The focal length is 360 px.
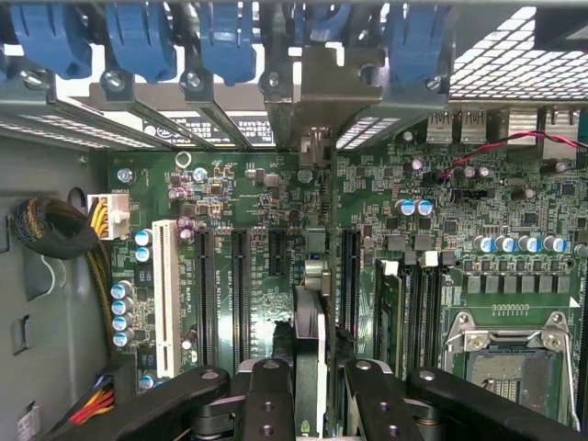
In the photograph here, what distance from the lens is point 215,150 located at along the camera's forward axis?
19.9 centimetres

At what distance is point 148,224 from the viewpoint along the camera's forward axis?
202 millimetres

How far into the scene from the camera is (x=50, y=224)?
14.8cm

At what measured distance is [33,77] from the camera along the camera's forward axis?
90 millimetres

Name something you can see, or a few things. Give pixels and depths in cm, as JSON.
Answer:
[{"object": "motherboard", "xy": [258, 211], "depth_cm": 20.3}]

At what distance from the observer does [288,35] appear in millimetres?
87

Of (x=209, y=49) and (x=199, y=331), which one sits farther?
(x=199, y=331)

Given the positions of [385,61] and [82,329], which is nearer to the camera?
[385,61]

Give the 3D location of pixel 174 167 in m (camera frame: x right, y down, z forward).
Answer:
(-0.066, -0.032, 0.200)

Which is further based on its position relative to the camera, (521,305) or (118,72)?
(521,305)

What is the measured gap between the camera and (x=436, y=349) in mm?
210

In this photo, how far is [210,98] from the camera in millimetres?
94

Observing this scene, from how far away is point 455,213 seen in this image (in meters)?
0.20

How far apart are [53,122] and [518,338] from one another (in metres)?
0.25

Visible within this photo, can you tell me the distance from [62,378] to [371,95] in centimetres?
18.8

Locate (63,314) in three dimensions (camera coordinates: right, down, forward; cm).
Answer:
(-11.2, 4.4, 17.4)

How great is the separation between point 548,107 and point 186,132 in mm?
167

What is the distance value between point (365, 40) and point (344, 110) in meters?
0.02
